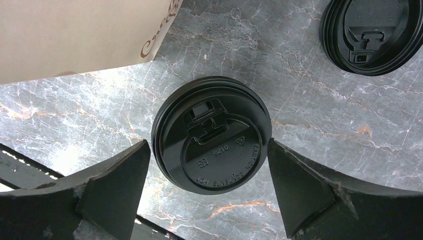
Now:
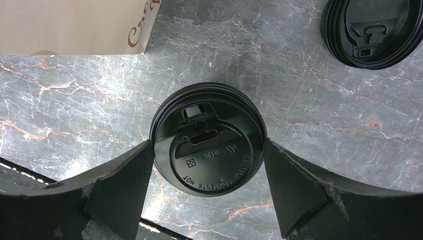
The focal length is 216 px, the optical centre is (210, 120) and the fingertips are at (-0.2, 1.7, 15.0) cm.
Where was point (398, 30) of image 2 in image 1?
[396, 38]
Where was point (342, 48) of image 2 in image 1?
[339, 52]
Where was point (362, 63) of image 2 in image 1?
[357, 68]
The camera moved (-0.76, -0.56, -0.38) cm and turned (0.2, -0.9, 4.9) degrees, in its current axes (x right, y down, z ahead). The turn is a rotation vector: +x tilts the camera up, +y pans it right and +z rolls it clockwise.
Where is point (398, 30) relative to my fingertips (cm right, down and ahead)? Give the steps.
Same point in image 1: (396, 38)
Lens distortion: small
Without the rotation = (396, 38) rotated by (-0.2, 0.9, -4.9) degrees = (394, 22)
Parallax in y = 22 - 30 = -8 px, too small to triangulate
Estimated depth ≈ 20.8 cm
Right of the camera ≈ 18.3 cm
Down from the camera ≈ -8.8 cm
From the fingertips = (right, down, depth) - fingertips = (18.3, -8.8, 20.8) - (-0.2, 1.7, 15.0) = (18.5, -10.5, 5.8) cm
Is that point where the fingertips would close? no
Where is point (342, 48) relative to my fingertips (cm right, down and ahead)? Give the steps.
Same point in image 1: (339, 52)
Lens distortion: small
Without the rotation = (339, 52) rotated by (-0.2, 0.9, -4.9) degrees = (337, 41)
Parallax in y = 41 - 48 = -7 px, too small to triangulate
Estimated depth ≈ 20.3 cm
Right of the camera ≈ 12.5 cm
Down from the camera ≈ -6.9 cm
From the fingertips = (right, down, depth) - fingertips = (12.5, -6.9, 20.3) - (-0.2, 1.7, 15.0) = (12.7, -8.6, 5.3) cm
Is that point where the fingertips would close? no
